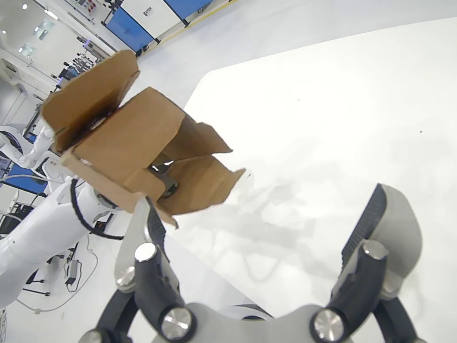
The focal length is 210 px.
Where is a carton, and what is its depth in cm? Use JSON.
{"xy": [111, 144], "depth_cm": 14.1}
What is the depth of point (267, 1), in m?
2.556
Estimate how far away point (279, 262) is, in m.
0.338
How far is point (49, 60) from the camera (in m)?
4.911
